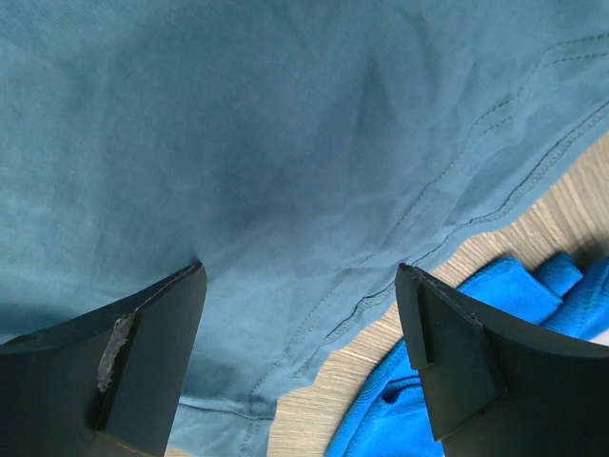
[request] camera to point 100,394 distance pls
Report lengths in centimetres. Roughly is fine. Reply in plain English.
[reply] Point 100,394 has a depth from the camera of 8 centimetres.
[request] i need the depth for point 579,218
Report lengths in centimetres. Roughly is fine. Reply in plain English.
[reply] Relative to the camera, point 579,218 sits at a depth of 21 centimetres.
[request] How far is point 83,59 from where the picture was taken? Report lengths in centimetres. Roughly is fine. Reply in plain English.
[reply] The distance from the camera to point 83,59 is 10 centimetres.
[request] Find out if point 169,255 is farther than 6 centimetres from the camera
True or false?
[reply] true
